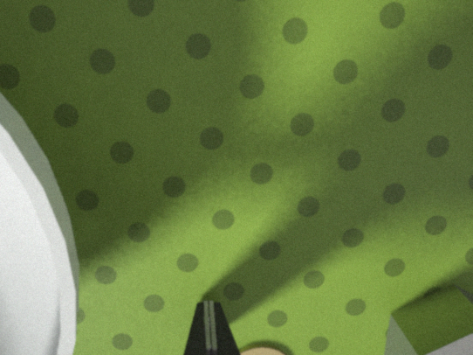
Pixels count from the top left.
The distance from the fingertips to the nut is 6.8 cm.
